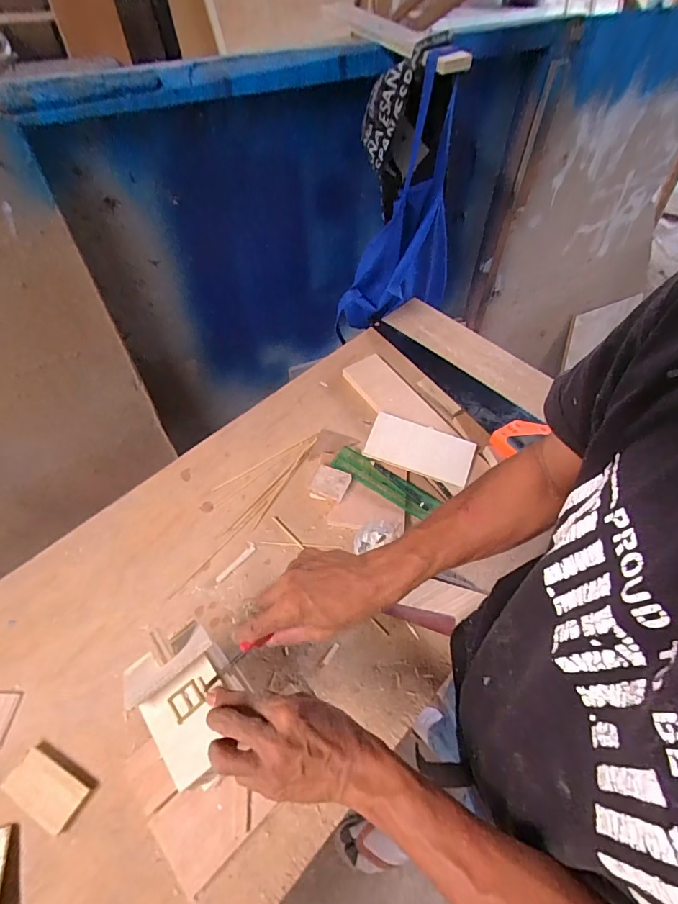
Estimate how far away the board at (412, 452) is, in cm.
71.9
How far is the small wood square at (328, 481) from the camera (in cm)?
68.2
